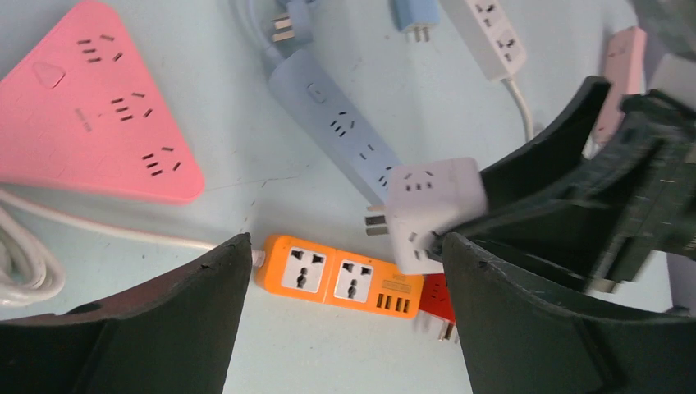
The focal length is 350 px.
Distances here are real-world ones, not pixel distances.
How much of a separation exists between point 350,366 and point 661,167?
303 mm

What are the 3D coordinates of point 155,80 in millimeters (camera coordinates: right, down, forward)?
(-157, -94, 282)

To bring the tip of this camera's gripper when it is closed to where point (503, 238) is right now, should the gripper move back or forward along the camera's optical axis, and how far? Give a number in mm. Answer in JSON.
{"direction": "forward", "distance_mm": 38}

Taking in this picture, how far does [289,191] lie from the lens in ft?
1.080

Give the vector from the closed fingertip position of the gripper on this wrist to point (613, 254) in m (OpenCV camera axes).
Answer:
(0.131, 0.009, 0.023)

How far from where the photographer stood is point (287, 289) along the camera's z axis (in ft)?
0.960

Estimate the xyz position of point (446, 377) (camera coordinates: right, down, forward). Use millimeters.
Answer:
(111, 208, 404)

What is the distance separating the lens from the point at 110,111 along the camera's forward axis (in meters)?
0.237

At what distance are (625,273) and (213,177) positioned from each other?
28.8 centimetres

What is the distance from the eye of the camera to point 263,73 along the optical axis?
0.323 metres

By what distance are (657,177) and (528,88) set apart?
1.346 ft

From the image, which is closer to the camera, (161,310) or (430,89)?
(161,310)

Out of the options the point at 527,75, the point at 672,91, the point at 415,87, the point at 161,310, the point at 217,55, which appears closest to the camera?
the point at 161,310

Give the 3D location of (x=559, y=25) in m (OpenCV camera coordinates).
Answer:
(0.324, -0.267, 0.543)

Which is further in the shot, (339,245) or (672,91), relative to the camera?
(339,245)

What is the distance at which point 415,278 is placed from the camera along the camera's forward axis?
1.152ft

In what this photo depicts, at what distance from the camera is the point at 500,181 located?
242 mm

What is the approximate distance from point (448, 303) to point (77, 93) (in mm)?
355

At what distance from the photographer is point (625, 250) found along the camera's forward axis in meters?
0.168

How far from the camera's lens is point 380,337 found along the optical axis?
36.6 centimetres

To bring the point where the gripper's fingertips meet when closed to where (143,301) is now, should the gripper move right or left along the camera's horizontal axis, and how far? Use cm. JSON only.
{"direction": "left", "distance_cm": 4.5}

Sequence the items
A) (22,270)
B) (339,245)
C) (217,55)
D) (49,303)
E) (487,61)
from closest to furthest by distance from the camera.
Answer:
(22,270)
(49,303)
(217,55)
(339,245)
(487,61)

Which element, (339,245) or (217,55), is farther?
(339,245)

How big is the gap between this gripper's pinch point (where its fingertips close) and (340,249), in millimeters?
203

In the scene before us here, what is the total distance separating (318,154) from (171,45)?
0.505 feet

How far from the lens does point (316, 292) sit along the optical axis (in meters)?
0.303

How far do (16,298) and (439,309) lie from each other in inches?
13.13
